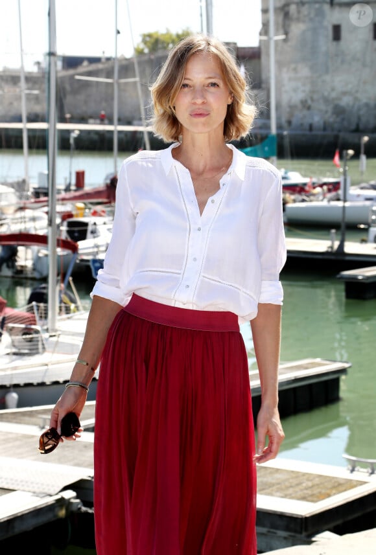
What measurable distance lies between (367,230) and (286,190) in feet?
13.6

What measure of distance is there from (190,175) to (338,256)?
14324mm

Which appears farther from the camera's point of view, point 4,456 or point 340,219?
point 340,219

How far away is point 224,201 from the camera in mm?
1966

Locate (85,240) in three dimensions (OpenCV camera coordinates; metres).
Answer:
(-1.61, -0.58, 15.82)

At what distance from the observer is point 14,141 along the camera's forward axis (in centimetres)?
3638

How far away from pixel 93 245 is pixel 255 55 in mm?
40211

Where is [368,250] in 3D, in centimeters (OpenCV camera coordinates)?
(290, -44, 1616)

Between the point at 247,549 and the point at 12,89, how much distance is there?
2067cm

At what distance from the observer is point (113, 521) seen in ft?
6.56

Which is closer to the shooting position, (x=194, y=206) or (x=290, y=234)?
(x=194, y=206)

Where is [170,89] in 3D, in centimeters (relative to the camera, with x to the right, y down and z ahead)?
(-4, -38, 202)

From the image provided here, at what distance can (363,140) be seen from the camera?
2570cm

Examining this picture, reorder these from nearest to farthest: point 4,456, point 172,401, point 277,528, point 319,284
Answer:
point 172,401 → point 277,528 → point 4,456 → point 319,284

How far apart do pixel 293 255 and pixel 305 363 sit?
825 cm

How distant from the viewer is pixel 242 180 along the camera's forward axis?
6.53 ft

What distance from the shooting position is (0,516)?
172 inches

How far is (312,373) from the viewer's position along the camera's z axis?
8305 mm

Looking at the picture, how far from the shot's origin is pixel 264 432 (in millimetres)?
1977

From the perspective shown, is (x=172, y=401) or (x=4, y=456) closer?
(x=172, y=401)

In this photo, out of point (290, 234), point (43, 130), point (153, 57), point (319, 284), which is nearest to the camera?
point (319, 284)

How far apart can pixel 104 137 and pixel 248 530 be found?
49367 millimetres

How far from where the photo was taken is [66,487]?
15.8ft
